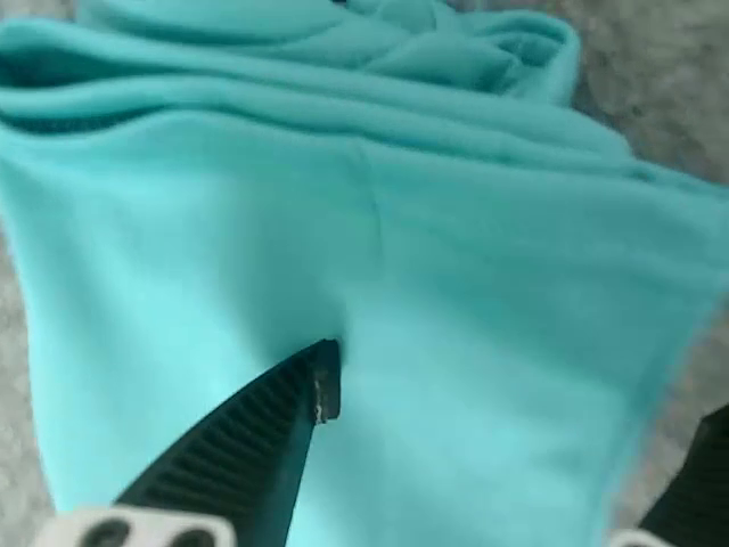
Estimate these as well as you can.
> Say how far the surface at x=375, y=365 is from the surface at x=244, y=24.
8.7 centimetres
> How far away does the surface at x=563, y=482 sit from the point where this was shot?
13.4 centimetres
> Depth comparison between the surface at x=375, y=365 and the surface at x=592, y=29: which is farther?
the surface at x=375, y=365
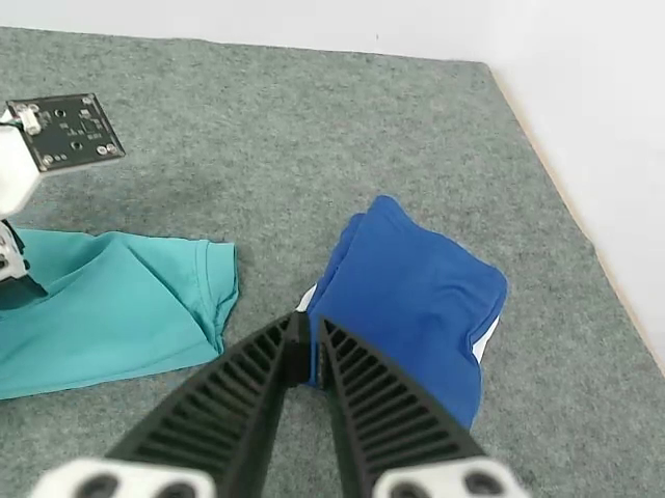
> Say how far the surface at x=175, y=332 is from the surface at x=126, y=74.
28.2 centimetres
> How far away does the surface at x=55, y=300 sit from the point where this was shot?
32.4 centimetres
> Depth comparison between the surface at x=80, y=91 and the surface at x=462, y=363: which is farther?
the surface at x=80, y=91
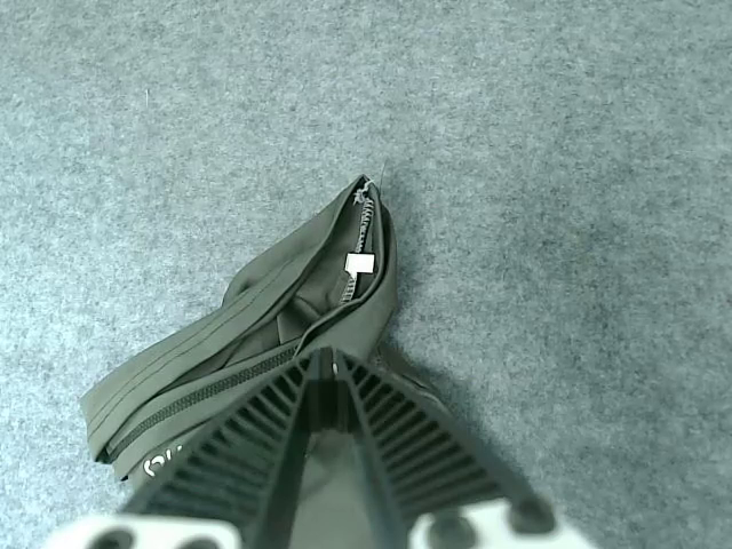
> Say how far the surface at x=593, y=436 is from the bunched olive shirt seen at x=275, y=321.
19.4 centimetres
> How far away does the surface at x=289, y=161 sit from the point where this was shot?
35.8 centimetres
